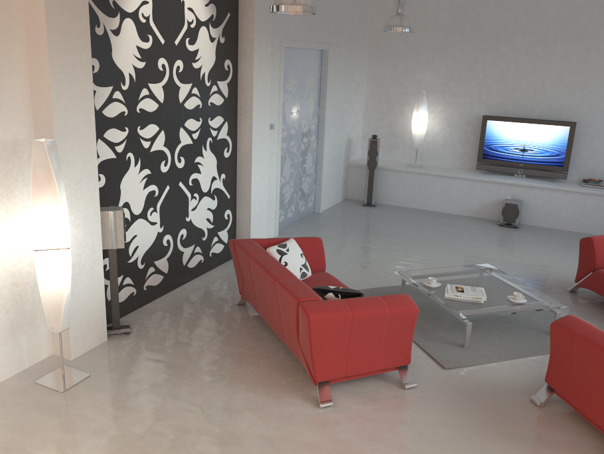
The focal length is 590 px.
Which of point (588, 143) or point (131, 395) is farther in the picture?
point (588, 143)

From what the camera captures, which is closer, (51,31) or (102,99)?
(51,31)

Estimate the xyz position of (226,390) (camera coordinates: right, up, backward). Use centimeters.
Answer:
(-55, -120, -431)

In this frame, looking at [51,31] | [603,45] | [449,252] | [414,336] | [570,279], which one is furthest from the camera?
[603,45]

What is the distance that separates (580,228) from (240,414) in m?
6.76

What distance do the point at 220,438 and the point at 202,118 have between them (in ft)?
11.2

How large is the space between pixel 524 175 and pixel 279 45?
179 inches

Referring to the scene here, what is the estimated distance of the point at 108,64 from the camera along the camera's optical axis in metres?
4.76

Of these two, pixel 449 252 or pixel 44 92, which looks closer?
pixel 44 92

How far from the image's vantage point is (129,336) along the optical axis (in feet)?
16.5

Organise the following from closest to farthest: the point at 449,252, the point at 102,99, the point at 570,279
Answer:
1. the point at 102,99
2. the point at 570,279
3. the point at 449,252

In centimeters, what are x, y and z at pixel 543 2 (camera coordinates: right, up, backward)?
(362, 336, -890)

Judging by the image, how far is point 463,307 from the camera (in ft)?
17.2

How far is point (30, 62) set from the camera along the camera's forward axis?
4.05 m

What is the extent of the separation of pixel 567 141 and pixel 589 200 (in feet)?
3.13

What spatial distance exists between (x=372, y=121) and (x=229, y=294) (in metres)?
5.50

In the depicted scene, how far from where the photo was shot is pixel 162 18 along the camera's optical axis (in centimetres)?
526

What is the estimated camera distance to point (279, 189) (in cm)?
788

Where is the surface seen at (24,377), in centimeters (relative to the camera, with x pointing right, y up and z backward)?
(-207, -112, -434)

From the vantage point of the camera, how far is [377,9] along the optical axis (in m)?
9.96

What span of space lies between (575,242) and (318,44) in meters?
4.56

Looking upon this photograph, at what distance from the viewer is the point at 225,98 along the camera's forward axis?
21.0ft

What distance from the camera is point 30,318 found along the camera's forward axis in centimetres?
443
